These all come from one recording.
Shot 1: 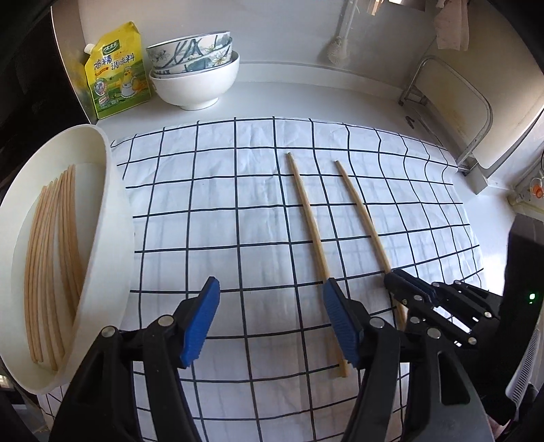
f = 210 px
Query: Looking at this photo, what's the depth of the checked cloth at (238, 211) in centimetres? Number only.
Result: 20
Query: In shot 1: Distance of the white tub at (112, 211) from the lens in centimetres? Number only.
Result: 11
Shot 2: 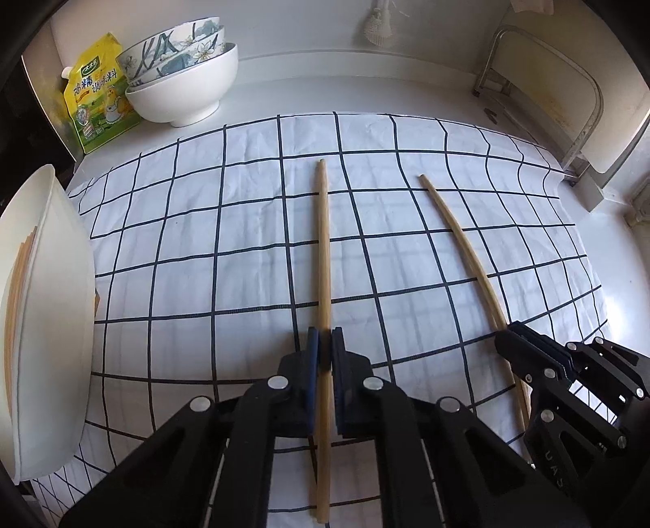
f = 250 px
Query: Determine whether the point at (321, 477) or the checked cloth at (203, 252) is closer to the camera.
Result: point at (321, 477)
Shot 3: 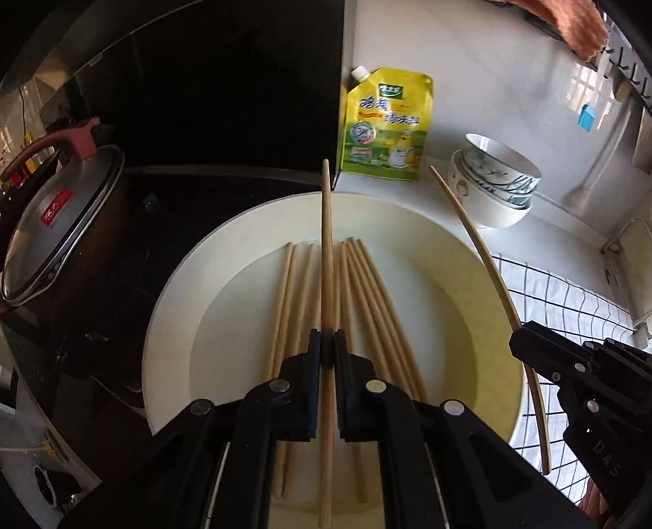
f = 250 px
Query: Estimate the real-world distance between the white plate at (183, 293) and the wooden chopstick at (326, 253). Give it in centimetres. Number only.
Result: 13
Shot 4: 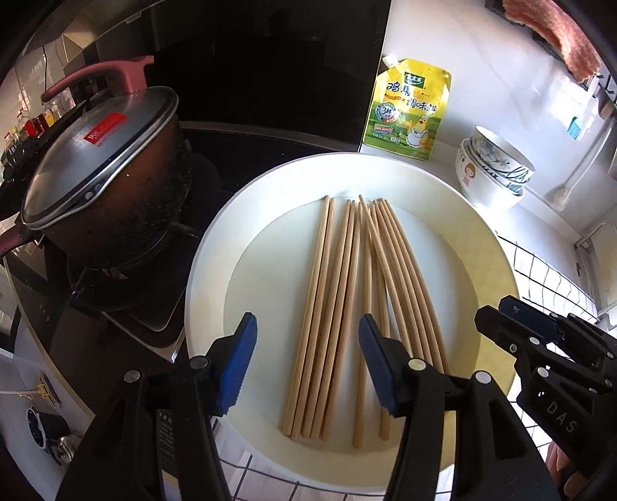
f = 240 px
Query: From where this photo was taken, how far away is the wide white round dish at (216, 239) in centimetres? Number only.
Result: 17
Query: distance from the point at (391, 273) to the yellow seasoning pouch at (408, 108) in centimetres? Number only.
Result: 28
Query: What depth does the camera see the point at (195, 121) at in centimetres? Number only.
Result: 37
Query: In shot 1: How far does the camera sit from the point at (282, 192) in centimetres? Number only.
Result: 21
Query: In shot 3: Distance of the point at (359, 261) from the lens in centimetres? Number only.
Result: 25
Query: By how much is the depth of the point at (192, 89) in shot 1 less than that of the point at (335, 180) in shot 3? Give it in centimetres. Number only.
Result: 15
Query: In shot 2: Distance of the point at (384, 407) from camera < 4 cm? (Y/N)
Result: N
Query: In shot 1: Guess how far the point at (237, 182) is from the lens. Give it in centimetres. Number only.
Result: 21
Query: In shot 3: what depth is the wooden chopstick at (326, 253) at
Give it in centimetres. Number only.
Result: 14
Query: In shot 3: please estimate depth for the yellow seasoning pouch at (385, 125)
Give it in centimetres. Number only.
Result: 32
